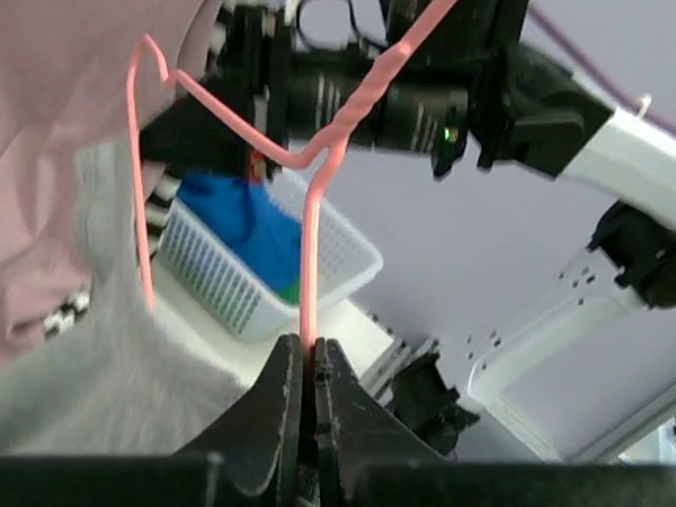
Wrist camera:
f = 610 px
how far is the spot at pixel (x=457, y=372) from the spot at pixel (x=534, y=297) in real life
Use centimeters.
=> 10.5
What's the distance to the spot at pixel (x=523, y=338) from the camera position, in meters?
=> 0.575
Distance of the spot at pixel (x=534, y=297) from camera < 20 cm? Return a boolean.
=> false
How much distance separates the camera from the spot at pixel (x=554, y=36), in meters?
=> 0.778
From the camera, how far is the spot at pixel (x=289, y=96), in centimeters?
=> 34.8
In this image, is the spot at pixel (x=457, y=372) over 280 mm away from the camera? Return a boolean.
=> true
